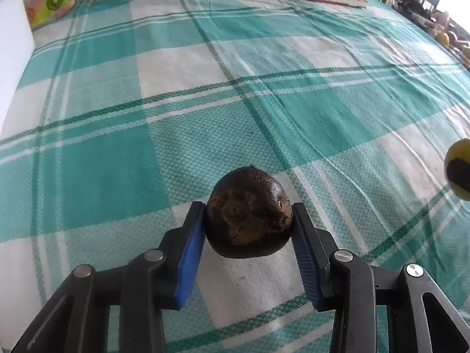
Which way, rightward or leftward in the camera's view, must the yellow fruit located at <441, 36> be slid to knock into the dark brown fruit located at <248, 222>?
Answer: leftward
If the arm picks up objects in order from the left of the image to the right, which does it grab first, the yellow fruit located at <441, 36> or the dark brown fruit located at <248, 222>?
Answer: the dark brown fruit
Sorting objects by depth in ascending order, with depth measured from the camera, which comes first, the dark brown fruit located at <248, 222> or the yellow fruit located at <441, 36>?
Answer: the dark brown fruit
